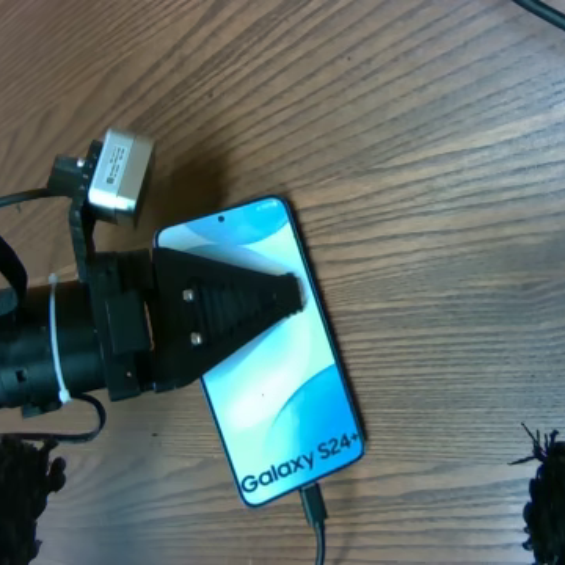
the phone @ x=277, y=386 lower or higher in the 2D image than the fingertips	higher
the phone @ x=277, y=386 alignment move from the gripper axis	left: 1 cm, down: 10 cm
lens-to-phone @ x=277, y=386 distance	28 cm
